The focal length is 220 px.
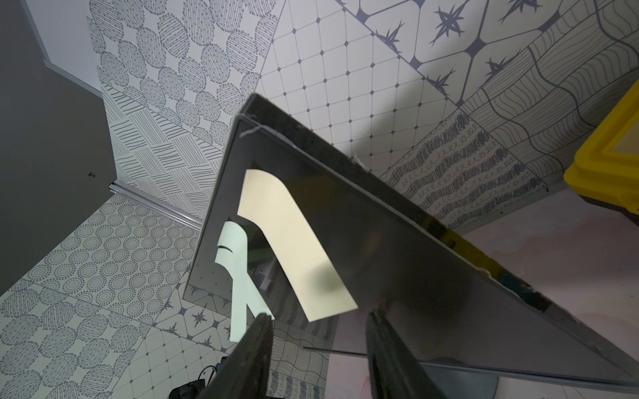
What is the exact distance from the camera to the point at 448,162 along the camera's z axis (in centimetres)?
48.0

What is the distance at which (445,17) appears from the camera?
326 mm

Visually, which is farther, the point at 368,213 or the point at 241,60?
the point at 241,60

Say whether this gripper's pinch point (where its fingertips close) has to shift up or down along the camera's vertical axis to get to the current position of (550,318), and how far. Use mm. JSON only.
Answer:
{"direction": "down", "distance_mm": 21}

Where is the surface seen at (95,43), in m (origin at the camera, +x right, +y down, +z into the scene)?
(-0.469, -0.301, 0.473)

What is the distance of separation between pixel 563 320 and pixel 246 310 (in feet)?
0.752

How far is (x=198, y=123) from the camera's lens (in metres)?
0.556

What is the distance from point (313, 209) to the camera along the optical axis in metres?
0.113

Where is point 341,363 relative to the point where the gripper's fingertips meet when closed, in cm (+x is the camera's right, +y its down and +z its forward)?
(8.7, 49.1, 67.5)

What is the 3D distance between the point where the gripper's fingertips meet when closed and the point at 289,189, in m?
0.056

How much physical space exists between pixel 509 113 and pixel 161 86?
706mm

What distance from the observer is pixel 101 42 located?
46.8 cm

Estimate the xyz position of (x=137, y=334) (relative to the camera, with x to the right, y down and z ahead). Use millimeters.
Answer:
(-513, 373, 643)

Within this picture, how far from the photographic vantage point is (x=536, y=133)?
0.401m

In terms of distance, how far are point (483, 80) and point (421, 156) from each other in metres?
0.160

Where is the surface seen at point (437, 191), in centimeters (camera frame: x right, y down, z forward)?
(29.1, -0.9, 53.6)

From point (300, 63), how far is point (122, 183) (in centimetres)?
79.8

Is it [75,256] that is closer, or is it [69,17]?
[69,17]

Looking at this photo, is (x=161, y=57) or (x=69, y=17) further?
(x=69, y=17)

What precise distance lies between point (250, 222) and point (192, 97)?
494mm

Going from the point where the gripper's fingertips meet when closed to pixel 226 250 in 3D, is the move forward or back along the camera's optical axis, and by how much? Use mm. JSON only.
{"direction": "forward", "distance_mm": 96}

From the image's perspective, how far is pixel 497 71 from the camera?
1.160 feet

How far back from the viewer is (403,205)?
0.354 ft

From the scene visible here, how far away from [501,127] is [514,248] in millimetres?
235

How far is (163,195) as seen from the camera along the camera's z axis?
2.657ft

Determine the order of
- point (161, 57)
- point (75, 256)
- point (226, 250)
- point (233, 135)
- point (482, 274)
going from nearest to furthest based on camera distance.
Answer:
point (233, 135), point (482, 274), point (226, 250), point (161, 57), point (75, 256)

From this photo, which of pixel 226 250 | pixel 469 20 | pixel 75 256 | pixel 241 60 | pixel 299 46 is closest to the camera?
pixel 226 250
